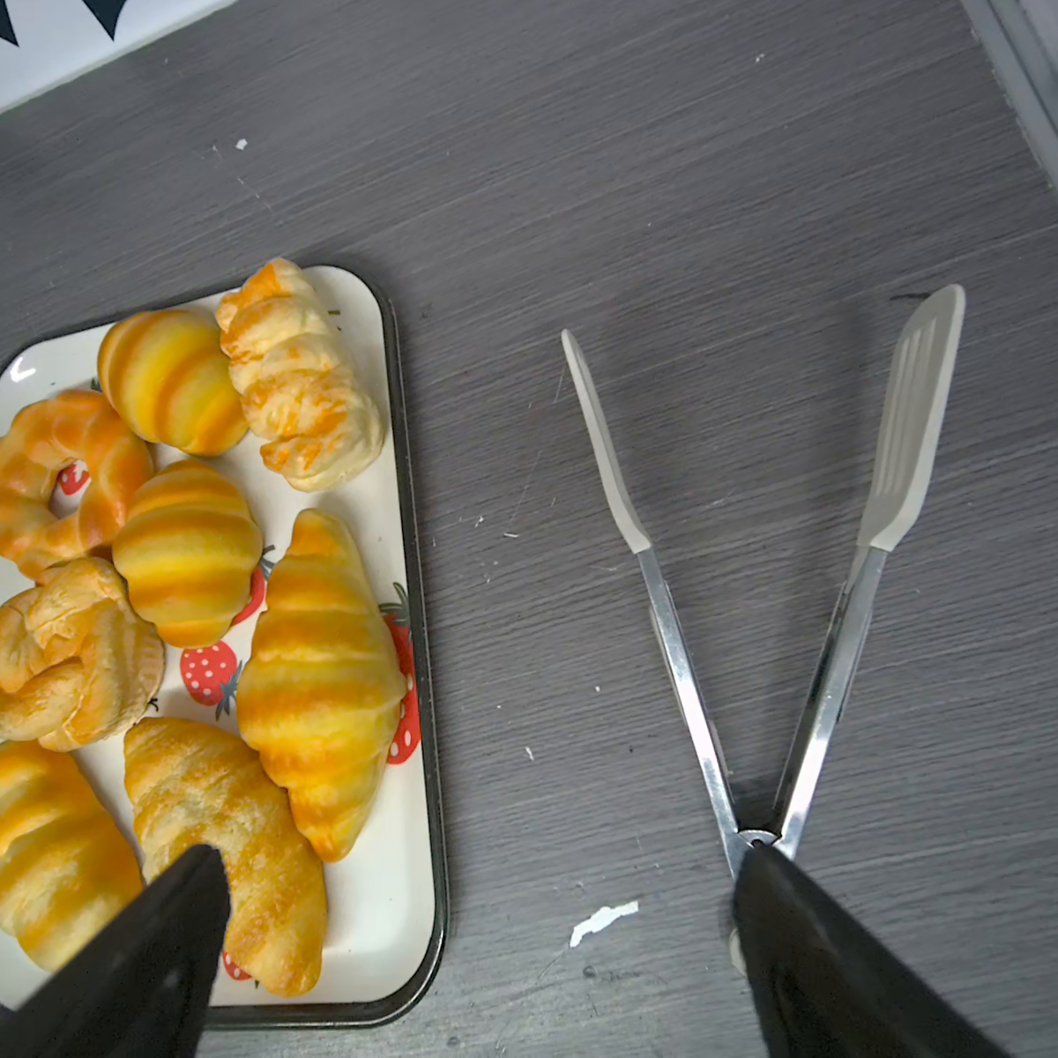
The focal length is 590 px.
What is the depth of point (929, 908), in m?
0.24
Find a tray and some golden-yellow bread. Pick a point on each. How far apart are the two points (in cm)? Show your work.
Tray: pixel (383, 949), depth ≈ 27.2 cm
Golden-yellow bread: pixel (201, 791), depth ≈ 26.9 cm
Offset in the image plane ≈ 10.8 cm
Depth offset = 27.2 - 26.9 = 0.3 cm
Distance = √(offset in the image plane² + depth offset²) = √(10.8² + 0.3²) = 10.8 cm
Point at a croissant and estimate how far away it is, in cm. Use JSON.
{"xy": [60, 879], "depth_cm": 28.4}
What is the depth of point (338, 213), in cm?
35.6
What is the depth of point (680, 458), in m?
0.29
